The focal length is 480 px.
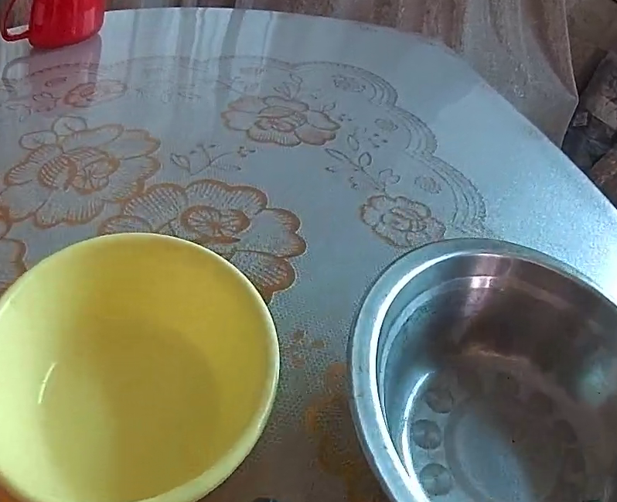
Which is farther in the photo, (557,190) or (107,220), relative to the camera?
(557,190)

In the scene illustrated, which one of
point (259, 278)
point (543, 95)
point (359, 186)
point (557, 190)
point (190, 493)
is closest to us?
point (190, 493)

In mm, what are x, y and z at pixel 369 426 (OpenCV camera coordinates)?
(17, 52, 134)

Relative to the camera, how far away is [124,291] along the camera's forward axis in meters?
0.188

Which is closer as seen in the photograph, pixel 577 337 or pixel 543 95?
pixel 577 337

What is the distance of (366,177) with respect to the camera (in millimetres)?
335

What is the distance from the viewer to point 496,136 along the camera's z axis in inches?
17.95

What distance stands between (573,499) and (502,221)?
21.8 centimetres

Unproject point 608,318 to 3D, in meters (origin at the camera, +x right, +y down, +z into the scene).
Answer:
(0.144, 0.027, 0.196)

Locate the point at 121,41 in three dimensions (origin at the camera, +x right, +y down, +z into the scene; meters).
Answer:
(-0.216, -0.241, 0.466)

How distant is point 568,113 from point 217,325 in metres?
2.018

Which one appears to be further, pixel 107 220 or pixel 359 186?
pixel 359 186

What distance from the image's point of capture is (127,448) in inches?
6.42

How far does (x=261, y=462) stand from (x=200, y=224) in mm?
142

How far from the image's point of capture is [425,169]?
1.196ft

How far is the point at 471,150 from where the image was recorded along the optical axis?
16.31 inches

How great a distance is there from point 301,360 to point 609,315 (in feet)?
0.494

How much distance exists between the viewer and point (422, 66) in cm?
56.6

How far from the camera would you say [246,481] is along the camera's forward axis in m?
0.164

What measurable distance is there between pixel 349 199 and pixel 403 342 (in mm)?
139

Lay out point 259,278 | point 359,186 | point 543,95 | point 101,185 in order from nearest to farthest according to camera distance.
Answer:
point 259,278 → point 101,185 → point 359,186 → point 543,95

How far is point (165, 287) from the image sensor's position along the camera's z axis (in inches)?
7.50

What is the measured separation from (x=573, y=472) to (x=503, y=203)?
0.759ft
